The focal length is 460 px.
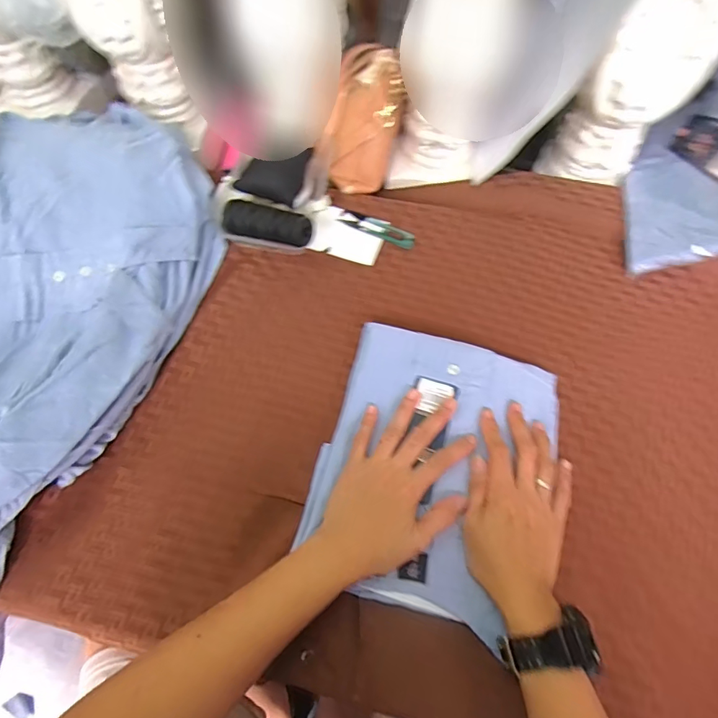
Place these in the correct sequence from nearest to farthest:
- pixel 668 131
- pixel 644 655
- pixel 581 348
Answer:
1. pixel 644 655
2. pixel 581 348
3. pixel 668 131

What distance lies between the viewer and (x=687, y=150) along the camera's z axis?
558 mm

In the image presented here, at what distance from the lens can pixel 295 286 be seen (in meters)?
0.55

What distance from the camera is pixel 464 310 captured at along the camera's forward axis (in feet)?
1.78

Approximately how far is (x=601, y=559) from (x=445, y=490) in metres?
0.16

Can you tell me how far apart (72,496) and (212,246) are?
0.31 meters

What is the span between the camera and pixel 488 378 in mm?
472

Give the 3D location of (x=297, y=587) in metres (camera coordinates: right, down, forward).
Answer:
(-0.048, 0.180, 0.362)

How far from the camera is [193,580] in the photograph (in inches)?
16.02

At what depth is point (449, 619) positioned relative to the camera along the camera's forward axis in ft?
1.33

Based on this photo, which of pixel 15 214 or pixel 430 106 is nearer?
pixel 15 214

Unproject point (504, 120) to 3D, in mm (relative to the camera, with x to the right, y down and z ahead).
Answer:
(187, -306, 588)

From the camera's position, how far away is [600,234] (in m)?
0.57

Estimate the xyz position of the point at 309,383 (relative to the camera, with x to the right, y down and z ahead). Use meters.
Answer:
(-0.054, 0.027, 0.501)

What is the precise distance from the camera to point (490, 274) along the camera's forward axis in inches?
22.07

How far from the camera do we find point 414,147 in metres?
0.63

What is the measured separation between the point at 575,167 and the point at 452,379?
35.7 centimetres

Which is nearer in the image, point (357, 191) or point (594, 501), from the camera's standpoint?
point (594, 501)

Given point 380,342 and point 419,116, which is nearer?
point 380,342

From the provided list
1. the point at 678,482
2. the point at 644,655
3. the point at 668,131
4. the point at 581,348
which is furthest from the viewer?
the point at 668,131

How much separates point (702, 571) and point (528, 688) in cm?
21.4

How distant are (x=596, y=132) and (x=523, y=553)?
497mm

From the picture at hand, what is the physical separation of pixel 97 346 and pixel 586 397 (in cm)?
50.6
